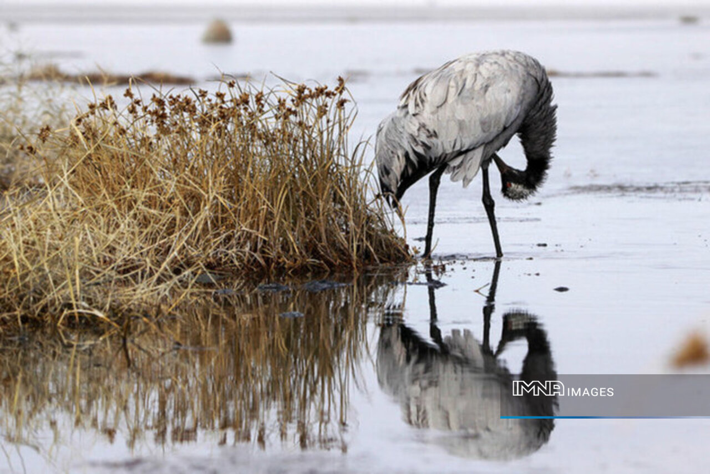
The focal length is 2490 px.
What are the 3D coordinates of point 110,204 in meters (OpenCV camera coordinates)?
(-1.50, -0.20, 15.22)

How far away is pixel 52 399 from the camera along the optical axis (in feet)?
37.3

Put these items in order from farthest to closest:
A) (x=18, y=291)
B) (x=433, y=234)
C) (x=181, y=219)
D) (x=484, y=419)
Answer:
(x=433, y=234), (x=181, y=219), (x=18, y=291), (x=484, y=419)

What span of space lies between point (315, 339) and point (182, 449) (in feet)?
12.2

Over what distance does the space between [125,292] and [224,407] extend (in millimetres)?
3099

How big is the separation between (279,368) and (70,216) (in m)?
3.04

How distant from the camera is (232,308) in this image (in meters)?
15.1

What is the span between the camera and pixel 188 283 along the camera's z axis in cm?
1653

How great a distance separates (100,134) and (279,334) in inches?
153

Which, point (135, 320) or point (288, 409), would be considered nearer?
point (288, 409)

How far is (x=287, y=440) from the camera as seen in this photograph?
10.1m

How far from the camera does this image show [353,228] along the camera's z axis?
1723 cm

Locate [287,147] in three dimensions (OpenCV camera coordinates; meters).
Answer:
(-0.46, -0.61, 17.16)

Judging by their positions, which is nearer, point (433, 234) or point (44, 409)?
point (44, 409)

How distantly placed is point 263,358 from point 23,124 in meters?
12.4

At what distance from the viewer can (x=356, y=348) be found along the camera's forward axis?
1317 centimetres

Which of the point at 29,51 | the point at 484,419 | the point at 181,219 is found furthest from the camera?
the point at 29,51

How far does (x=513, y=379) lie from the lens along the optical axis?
38.5 ft

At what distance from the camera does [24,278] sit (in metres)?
13.9

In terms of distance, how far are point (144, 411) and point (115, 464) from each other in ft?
4.40

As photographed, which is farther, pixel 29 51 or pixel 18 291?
pixel 29 51

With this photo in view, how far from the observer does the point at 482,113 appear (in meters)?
18.0

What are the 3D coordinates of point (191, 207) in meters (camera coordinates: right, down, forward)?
(-1.10, -0.20, 16.77)
